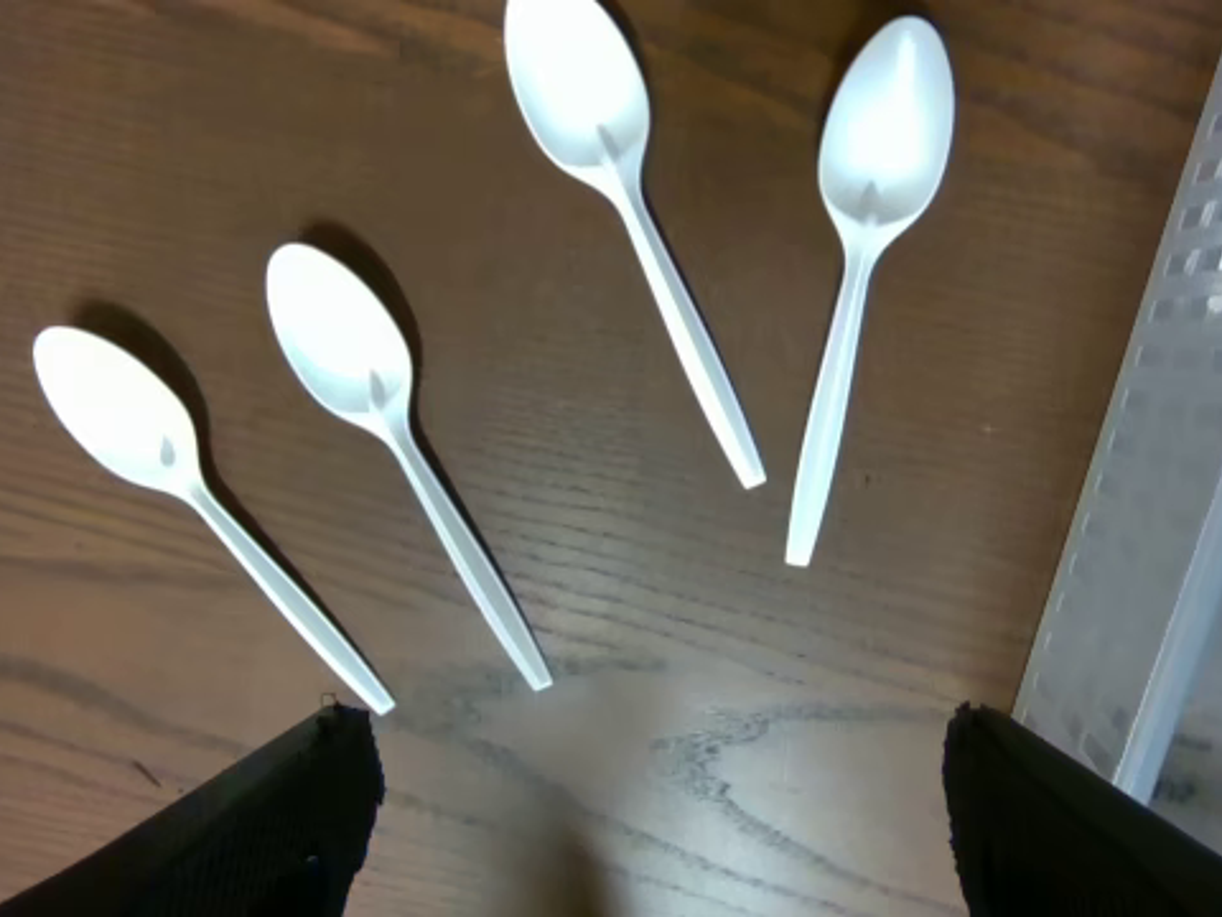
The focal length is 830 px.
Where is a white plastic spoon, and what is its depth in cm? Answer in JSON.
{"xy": [120, 411], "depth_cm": 27.3}
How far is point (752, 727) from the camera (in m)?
0.29
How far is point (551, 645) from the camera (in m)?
0.29
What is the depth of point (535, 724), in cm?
29.5
